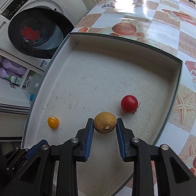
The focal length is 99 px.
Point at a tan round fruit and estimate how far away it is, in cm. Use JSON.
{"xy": [105, 122], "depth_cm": 10.4}
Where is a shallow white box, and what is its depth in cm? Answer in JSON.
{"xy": [177, 76], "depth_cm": 10.1}
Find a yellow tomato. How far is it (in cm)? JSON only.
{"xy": [53, 122], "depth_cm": 15.2}
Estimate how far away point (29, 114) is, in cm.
16.1
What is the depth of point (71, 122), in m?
0.16
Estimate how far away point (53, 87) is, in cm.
19.0
